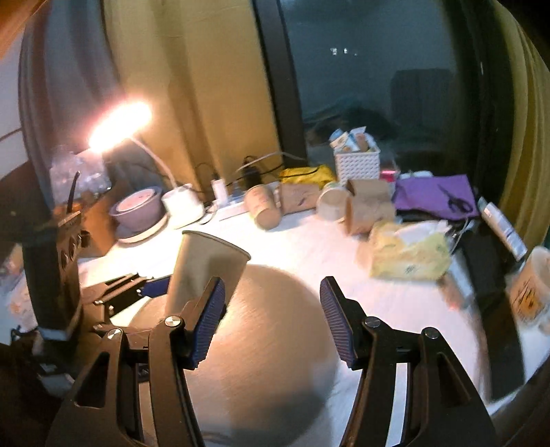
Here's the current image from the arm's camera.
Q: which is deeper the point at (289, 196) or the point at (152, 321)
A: The point at (289, 196)
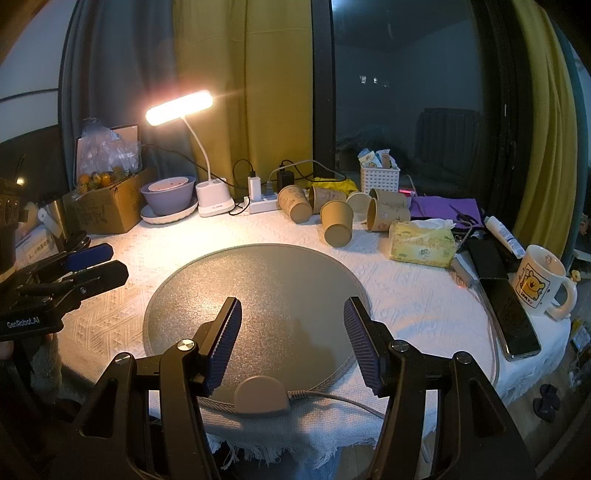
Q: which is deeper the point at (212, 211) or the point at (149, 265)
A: The point at (212, 211)
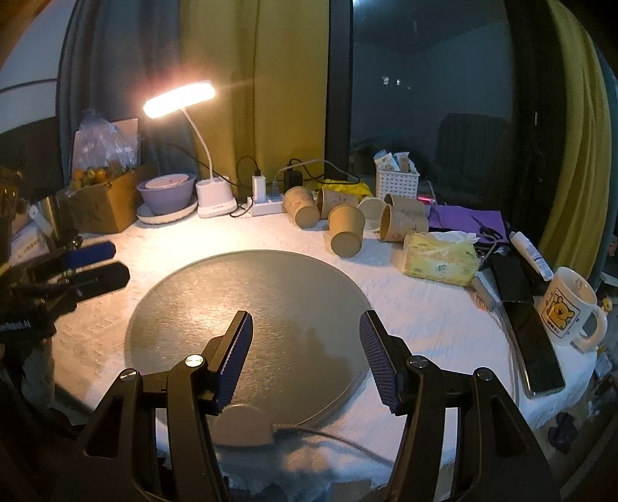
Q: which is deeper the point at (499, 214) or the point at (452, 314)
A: The point at (499, 214)
